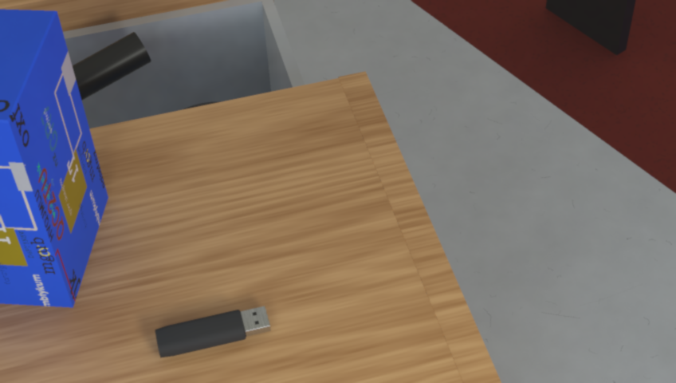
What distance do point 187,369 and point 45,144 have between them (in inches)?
4.70

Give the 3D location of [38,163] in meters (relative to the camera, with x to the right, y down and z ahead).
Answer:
(-0.129, -0.012, 0.477)

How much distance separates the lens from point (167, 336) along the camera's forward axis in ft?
1.667

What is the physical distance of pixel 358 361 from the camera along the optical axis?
0.506 metres

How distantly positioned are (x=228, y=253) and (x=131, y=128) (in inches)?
4.33

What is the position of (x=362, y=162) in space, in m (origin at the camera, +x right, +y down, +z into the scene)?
(0.013, -0.016, 0.592)

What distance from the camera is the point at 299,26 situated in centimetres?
124.0

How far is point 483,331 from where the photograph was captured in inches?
37.30

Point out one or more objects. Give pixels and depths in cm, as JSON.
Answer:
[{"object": "plug", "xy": [211, 331], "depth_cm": 50.9}]

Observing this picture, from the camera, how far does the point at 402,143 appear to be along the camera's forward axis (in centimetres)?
110.7

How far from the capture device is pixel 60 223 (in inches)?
19.99

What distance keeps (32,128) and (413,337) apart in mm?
194

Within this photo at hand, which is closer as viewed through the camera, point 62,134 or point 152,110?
point 62,134

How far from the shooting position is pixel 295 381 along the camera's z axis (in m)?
0.499

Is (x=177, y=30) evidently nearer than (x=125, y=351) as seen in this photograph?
No

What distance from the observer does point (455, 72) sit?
117.8cm

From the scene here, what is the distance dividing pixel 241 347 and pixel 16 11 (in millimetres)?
182

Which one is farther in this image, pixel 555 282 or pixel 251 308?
pixel 555 282
